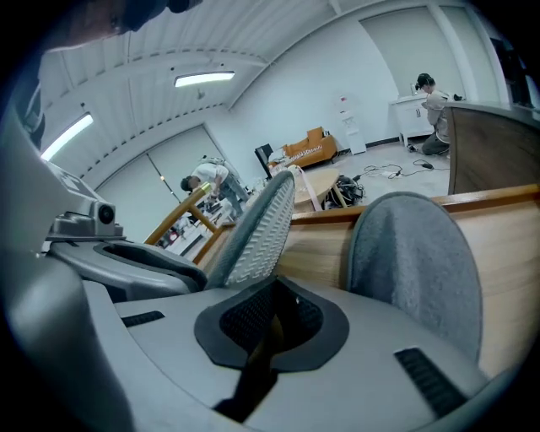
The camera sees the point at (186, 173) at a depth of 278 cm.
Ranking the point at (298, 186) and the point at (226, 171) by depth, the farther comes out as the point at (226, 171).
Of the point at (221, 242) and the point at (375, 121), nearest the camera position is the point at (221, 242).
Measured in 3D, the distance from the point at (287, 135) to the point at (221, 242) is 339 cm.
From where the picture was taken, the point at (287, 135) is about 293 cm away.
